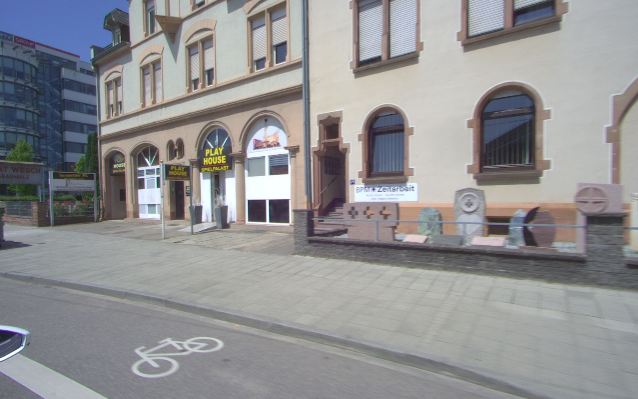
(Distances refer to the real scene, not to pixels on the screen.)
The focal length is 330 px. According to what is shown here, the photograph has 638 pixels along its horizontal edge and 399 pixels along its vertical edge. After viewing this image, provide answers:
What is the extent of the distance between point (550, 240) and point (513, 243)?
3.43 feet

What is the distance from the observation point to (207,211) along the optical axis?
14.7 metres

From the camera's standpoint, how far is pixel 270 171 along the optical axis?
1253 cm

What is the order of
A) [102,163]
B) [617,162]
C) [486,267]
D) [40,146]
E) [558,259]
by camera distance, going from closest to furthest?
[558,259] < [486,267] < [617,162] < [102,163] < [40,146]

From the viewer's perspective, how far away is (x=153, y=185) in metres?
17.5

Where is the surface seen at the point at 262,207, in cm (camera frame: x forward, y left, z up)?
(1286, 224, -7)

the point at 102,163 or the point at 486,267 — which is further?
the point at 102,163

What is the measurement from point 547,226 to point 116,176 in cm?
2217

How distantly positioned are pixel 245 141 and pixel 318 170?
3.78 meters

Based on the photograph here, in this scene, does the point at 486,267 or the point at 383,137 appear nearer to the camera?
the point at 486,267

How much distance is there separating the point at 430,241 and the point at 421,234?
347mm

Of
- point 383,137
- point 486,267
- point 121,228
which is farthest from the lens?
point 121,228

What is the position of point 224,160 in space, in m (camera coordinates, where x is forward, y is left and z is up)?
(13.62, 3.96, 1.82)

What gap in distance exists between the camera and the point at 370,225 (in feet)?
25.3

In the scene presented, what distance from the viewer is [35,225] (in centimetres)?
1799

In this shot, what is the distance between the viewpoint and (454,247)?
19.0ft

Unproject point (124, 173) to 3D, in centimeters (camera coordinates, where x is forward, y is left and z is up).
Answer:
(1921, 1146, 183)

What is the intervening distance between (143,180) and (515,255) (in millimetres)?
18831

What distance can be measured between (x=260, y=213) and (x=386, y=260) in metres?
7.42

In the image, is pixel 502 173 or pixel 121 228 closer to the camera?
pixel 502 173

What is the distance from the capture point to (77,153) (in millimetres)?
51347

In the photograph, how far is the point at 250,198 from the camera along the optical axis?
518 inches

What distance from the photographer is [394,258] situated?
636cm
